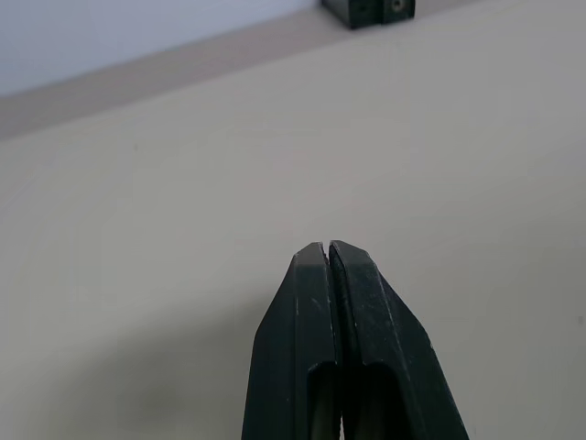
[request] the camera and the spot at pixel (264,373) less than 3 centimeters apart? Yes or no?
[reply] no
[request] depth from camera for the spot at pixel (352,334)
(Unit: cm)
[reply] 6.3 centimeters
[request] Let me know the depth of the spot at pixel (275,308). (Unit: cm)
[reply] 6.8 centimeters
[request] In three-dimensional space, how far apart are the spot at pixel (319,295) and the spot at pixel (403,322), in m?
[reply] 0.016 meters
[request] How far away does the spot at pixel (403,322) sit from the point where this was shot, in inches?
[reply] 2.6 inches
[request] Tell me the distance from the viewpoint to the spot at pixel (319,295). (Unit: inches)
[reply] 2.7 inches
